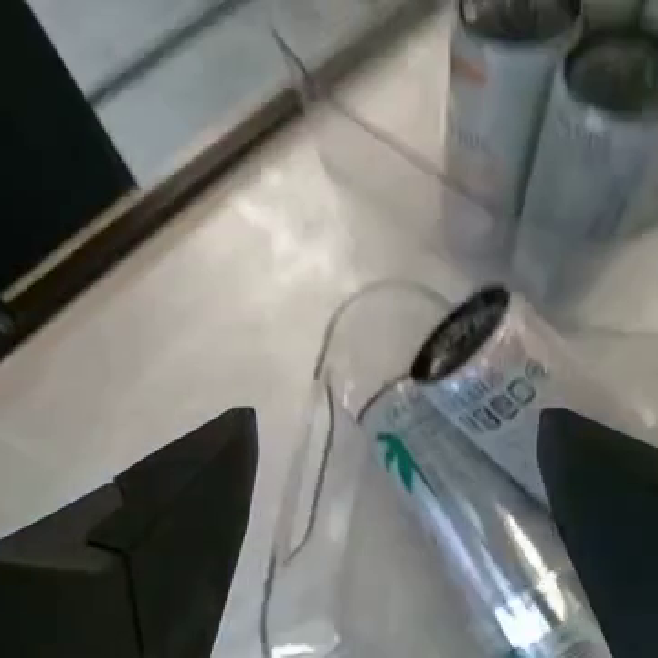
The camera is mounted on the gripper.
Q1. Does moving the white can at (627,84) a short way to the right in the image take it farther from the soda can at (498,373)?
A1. yes

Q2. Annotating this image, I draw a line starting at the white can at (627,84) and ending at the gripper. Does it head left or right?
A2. left

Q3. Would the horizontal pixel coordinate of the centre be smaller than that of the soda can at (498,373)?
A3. yes

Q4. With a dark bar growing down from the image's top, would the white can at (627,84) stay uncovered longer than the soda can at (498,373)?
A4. no

